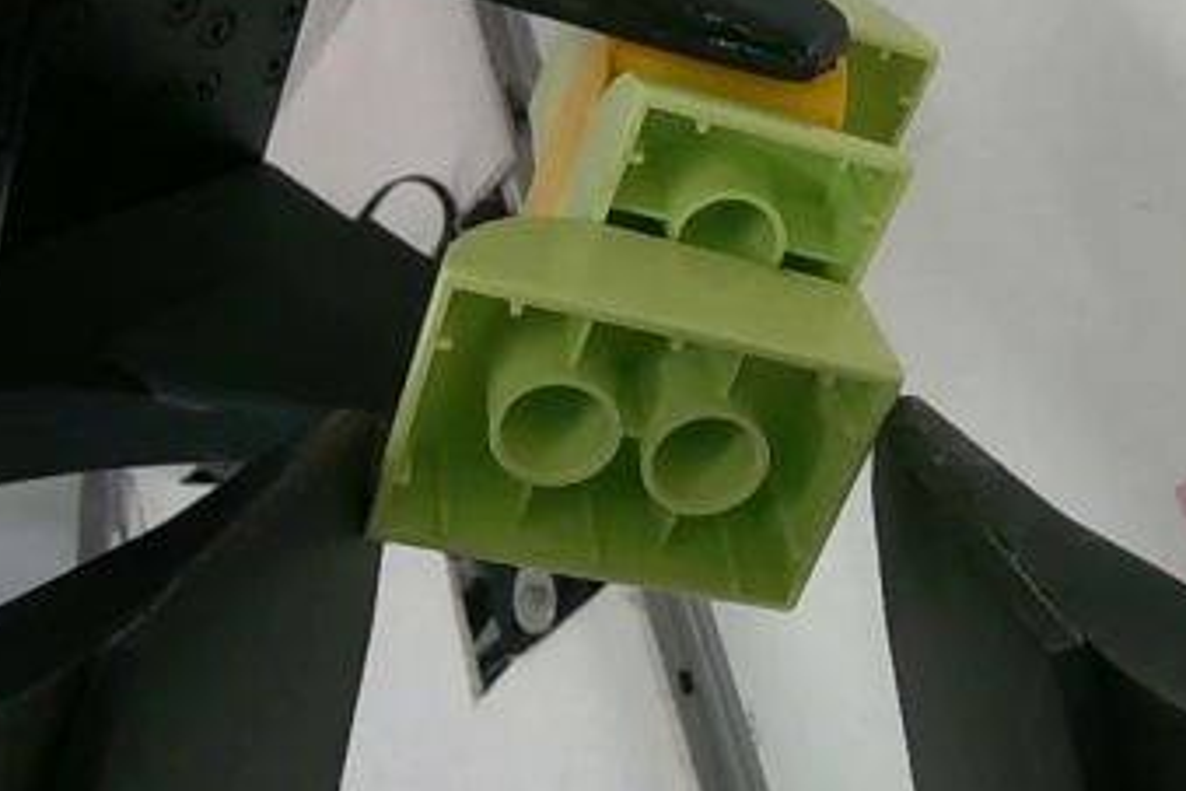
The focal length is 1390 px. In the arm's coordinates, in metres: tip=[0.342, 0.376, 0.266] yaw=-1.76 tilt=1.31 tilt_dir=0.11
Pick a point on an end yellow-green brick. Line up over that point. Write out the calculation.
End yellow-green brick: pixel (638, 418)
Going straight down, the gripper lands at: (630, 430)
Gap right in the image ≈ 0.009 m
Gap up in the image ≈ 0.000 m
Image right, in the arm's axes = (cos(yaw), sin(yaw)) = (cos(-1.76), sin(-1.76)) = (-0.188, -0.982)
Image up, in the arm's axes = (-sin(yaw), cos(yaw)) = (0.982, -0.188)
Move = gap right · image right + gap up · image up = 0.009 · (-0.188, -0.982) + 0.000 · (0.982, -0.188) = (-0.002, -0.009) m
Target = tip + move = (0.342, 0.376) + (-0.002, -0.009) = (0.340, 0.367) m
Distance to move = √((-0.002)² + (-0.009)²) = 0.009 m
Lined up before moving (within 0.02 m)? 0.009 < 0.02, so yes
